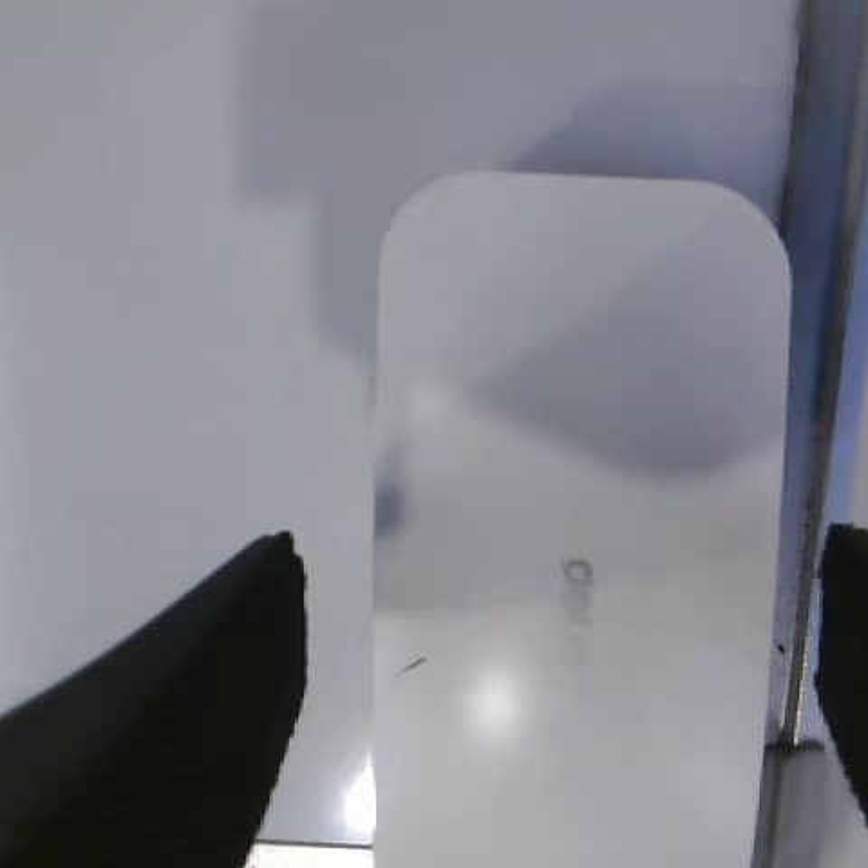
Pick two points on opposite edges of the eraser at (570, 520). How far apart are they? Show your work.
Actual size ≈ 6.2 cm
Endpoints: (379, 518), (779, 524)
Size in the image = √((779 − 379)² + (524 − 518)²) = 400 px
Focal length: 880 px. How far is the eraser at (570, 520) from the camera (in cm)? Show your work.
Depth = focal length × actual size ÷ size in the image = 880 × 6.2 ÷ 400 = 13.6 cm
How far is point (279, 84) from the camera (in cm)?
15.8
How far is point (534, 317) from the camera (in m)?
0.135
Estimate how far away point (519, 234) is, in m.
0.135
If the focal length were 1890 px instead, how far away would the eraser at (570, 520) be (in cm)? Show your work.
Depth = focal length × actual size ÷ size in the image = 1890 × 6.2 ÷ 400 = 29.3 cm
